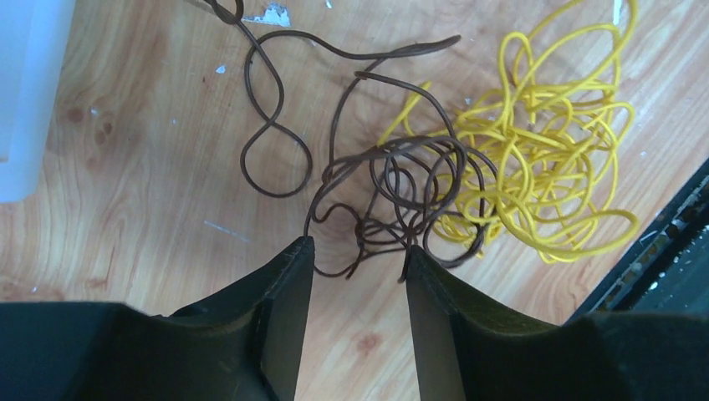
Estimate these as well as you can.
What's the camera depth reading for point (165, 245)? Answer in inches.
6.5 in.
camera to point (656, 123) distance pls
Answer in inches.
7.0 in.
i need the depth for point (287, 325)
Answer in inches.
4.1 in.
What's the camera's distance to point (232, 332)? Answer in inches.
2.4 in.
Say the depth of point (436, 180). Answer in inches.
6.5 in.
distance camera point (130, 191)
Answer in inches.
6.0 in.
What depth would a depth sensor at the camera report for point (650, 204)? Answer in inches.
7.8 in.
